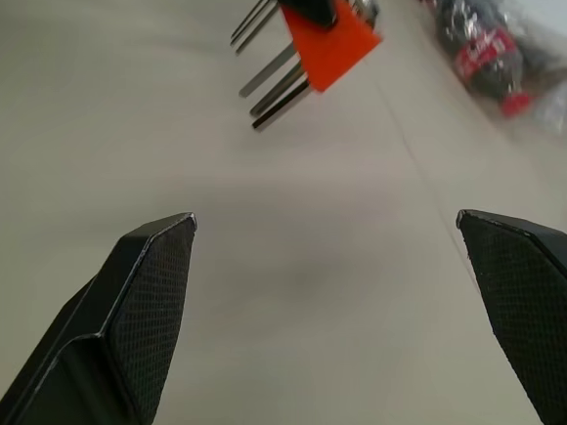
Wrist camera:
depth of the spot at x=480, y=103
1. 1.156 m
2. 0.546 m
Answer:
2
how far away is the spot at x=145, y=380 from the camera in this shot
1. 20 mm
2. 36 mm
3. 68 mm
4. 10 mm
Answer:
3
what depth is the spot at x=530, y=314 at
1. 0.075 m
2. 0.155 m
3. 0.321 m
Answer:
1
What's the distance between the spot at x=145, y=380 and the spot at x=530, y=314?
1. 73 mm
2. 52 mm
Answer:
1
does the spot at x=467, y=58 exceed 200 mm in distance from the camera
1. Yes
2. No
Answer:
1
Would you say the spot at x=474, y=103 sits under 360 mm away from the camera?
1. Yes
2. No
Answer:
2
